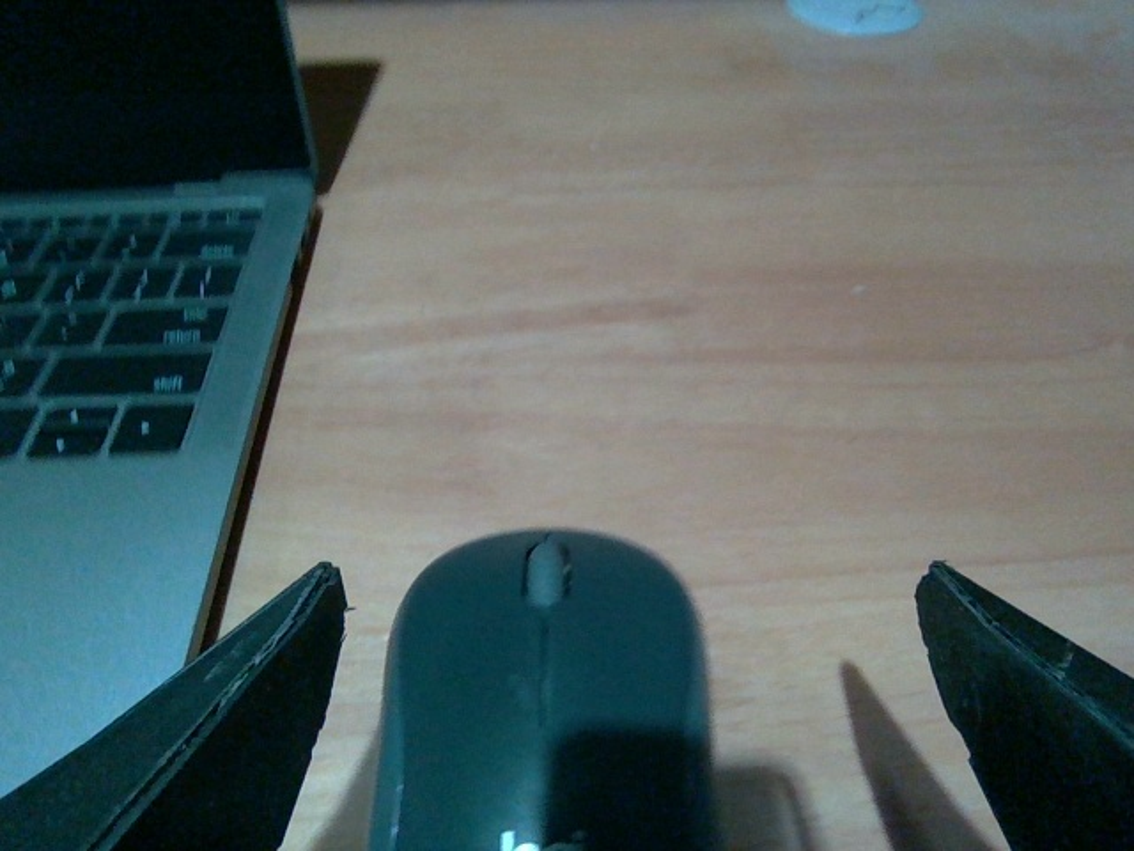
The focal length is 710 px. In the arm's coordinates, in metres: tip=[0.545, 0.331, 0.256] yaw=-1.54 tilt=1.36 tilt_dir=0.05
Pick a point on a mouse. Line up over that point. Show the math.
Mouse: at (546, 694)
Spot straight below the gripper: (624, 654)
Gap right in the picture ≈ -0.012 m
Gap up in the picture ≈ -0.007 m
Picture right, in the arm's axes = (cos(yaw), sin(yaw)) = (cos(-1.54), sin(-1.54)) = (0.031, -1.000)
Picture up, in the arm's axes = (-sin(yaw), cos(yaw)) = (1.000, 0.031)
Move = gap right × picture right + gap up × picture up = -0.012 × (0.031, -1.000) + (-0.007) × (1.000, 0.031) = (-0.007, 0.012) m
Goal = tip + move = (0.545, 0.331) + (-0.007, 0.012) = (0.538, 0.343) m
Distance to move = √((-0.007)² + 0.012²) = 0.014 m
Lined up before the move (within 0.02 m)? 0.014 < 0.02, so yes
